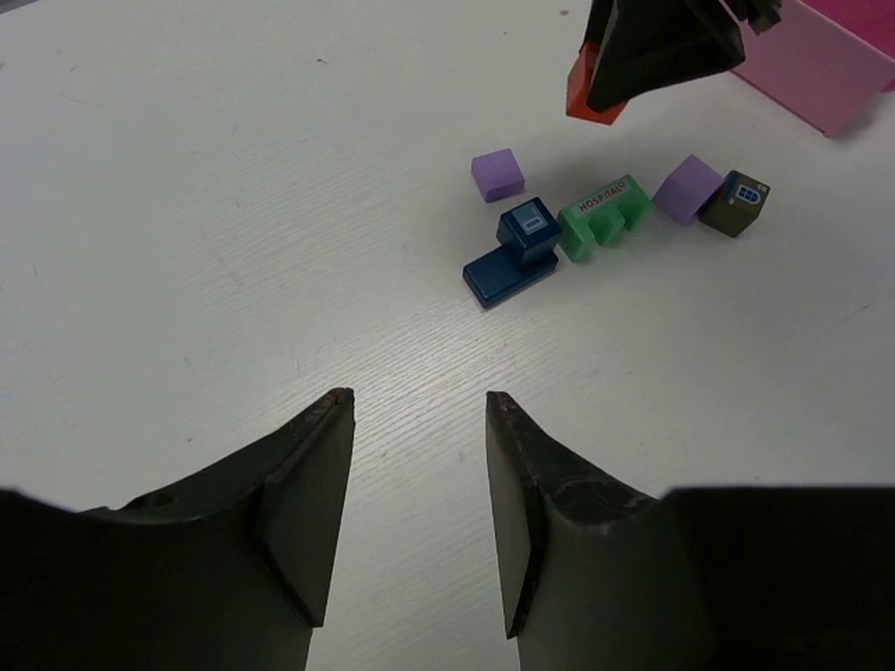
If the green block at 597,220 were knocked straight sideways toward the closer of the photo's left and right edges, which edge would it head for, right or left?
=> Right
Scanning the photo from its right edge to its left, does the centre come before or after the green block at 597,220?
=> After
